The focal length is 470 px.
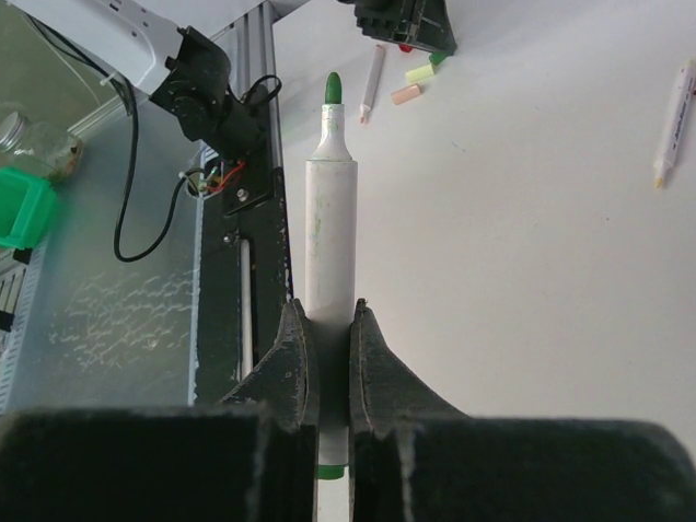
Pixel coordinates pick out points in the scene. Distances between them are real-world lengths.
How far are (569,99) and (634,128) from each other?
0.207 ft

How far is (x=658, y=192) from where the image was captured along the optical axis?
1.118 ft

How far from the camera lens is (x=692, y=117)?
0.35 m

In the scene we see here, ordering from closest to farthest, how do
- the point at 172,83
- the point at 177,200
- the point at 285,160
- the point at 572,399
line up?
the point at 572,399 < the point at 172,83 < the point at 285,160 < the point at 177,200

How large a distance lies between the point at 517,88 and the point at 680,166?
6.30 inches

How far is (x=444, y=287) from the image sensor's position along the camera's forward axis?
39.0 centimetres

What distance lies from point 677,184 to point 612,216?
0.155ft

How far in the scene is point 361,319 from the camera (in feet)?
0.42

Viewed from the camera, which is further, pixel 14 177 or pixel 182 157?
pixel 14 177

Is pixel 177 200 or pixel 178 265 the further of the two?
pixel 177 200

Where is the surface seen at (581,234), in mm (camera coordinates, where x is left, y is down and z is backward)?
(-175, -20, -355)

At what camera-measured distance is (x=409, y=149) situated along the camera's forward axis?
473 mm

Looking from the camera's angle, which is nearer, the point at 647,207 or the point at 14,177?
the point at 647,207

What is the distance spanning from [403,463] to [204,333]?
494 millimetres

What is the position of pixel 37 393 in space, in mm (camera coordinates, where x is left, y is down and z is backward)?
(402, 172, -600)

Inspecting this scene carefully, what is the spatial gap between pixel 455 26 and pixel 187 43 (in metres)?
0.29

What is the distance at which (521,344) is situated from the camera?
0.34 m

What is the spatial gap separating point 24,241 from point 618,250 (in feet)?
2.71

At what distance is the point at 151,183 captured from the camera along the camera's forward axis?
68.3 centimetres

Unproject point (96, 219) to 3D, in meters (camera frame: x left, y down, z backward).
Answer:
(0.387, -0.064, -0.718)

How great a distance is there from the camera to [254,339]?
467 mm

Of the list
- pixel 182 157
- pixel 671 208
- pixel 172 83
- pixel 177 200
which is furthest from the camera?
pixel 182 157

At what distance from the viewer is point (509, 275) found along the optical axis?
36.8cm
